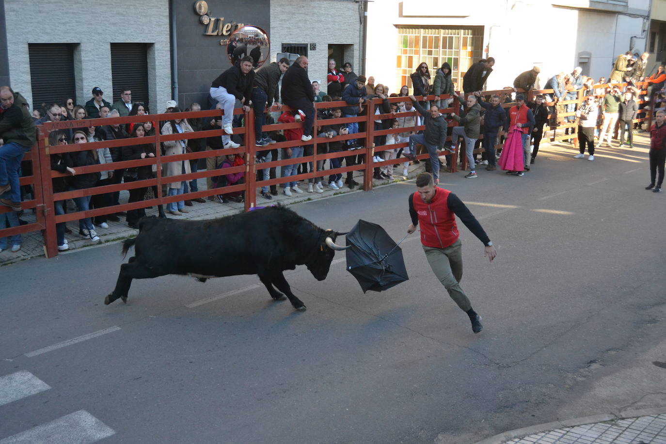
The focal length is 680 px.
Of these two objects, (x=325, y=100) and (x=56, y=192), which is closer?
(x=56, y=192)

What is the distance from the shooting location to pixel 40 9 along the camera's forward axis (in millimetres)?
13281

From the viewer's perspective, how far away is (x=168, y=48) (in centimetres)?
1567

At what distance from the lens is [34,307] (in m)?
8.05

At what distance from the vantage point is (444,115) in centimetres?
1664

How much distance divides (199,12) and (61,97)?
154 inches

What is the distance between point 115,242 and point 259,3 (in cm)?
943

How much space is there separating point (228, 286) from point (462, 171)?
954 cm

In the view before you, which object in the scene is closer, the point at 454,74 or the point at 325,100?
the point at 325,100

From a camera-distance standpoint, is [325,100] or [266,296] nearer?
[266,296]

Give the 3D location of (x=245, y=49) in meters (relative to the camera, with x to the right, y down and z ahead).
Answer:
(-1.70, -3.34, 13.18)

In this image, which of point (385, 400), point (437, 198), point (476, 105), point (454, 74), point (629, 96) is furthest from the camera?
point (454, 74)

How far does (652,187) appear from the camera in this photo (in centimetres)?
1534

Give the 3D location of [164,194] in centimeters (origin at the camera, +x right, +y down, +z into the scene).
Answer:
(-302, -49, 1222)

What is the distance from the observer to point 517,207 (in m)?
13.4

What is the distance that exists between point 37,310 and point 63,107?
5.96 m

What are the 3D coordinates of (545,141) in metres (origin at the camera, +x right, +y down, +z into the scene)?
(6.77, -2.57, 21.75)

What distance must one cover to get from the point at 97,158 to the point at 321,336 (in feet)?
17.5

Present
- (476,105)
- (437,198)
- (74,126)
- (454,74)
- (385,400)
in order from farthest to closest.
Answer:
(454,74)
(476,105)
(74,126)
(437,198)
(385,400)

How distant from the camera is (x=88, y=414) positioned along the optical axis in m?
5.75

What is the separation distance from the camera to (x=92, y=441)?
5.36m

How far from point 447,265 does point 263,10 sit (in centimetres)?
1234

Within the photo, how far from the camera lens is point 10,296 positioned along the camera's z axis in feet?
27.4
